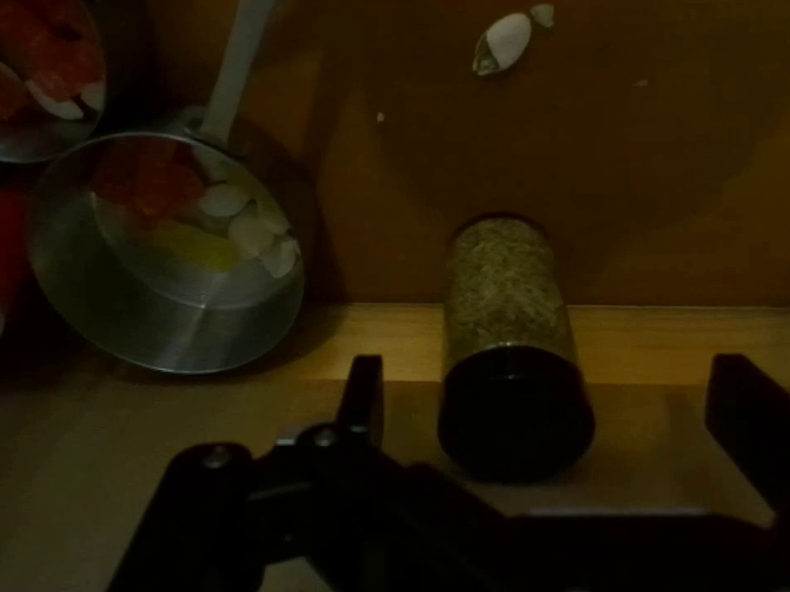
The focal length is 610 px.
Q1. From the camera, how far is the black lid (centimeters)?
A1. Approximately 18.6 cm.

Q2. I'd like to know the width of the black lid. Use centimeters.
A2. Probably around 4.7 cm.

